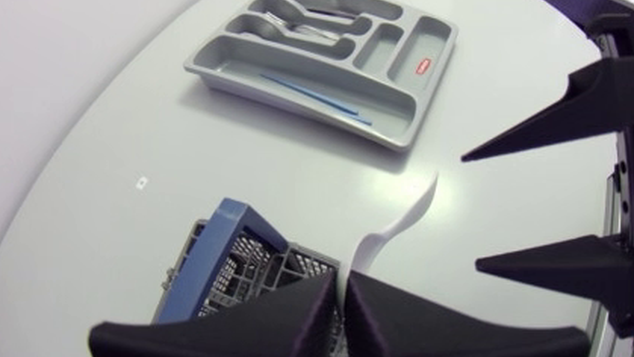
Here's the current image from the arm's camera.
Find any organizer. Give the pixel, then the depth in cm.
(421,68), 49 centimeters
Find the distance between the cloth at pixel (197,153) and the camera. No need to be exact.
Not in this picture
